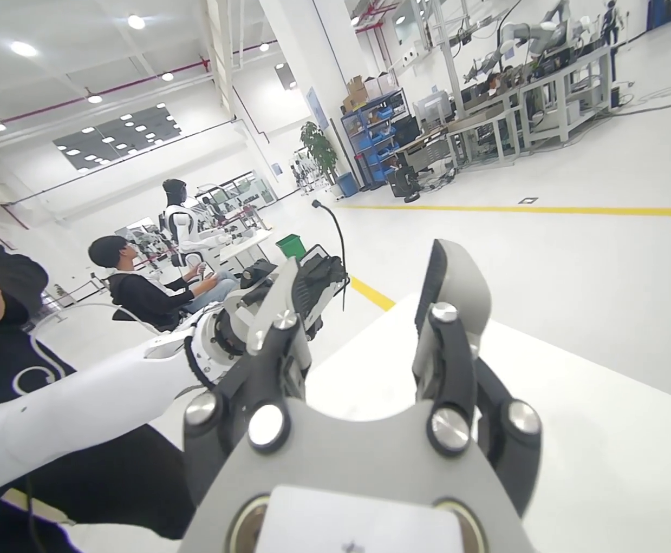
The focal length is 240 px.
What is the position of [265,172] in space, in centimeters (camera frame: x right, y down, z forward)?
(-173.9, -266.2, 612.5)

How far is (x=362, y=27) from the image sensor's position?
209.58 inches

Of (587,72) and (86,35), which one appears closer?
(587,72)

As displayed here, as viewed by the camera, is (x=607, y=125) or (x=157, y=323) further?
(x=607, y=125)

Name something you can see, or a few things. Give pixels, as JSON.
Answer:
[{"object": "thin black zip tie", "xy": [341, 239]}]

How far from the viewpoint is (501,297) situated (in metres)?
1.34

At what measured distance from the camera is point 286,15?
3.46 metres

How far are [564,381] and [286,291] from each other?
437 millimetres

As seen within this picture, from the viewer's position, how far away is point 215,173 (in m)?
5.80

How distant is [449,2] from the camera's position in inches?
118.51

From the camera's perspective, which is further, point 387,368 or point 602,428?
point 387,368

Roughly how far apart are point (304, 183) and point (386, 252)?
4438mm

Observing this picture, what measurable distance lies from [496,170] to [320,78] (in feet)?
10.74

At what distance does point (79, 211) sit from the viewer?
5.20m

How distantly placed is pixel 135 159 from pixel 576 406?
711.7cm

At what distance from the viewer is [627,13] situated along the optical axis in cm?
280.2

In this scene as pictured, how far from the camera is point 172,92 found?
5.20m

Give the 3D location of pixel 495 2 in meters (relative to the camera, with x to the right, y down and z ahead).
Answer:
(2.318, -3.971, 2.931)
